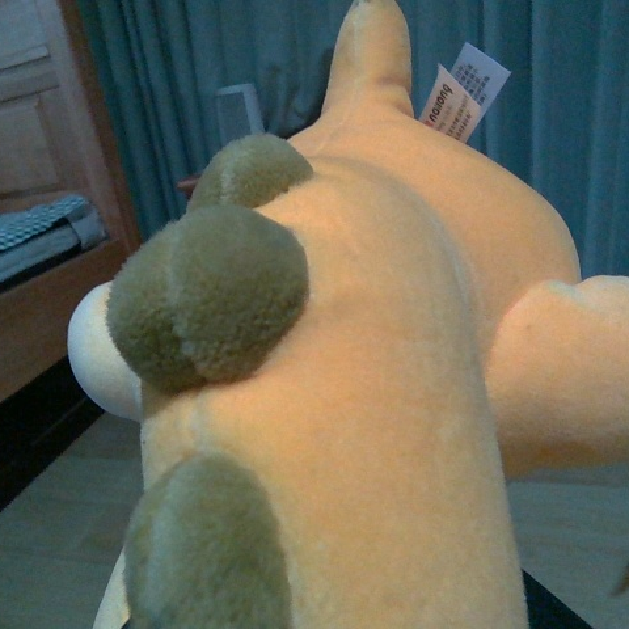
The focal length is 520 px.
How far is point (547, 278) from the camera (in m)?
0.118
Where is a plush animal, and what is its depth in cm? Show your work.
Location: (362, 313)
Edges: (159, 234), (518, 565)
Apparent span = sqrt((518 - 159)^2 + (565 - 234)^2) = 488 px
Real span: about 6.8 cm
Depth = focal length * real span / apparent span = 520 * 6.8 / 488 = 7.2 cm
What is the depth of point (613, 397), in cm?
10.7
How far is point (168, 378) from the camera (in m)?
0.066
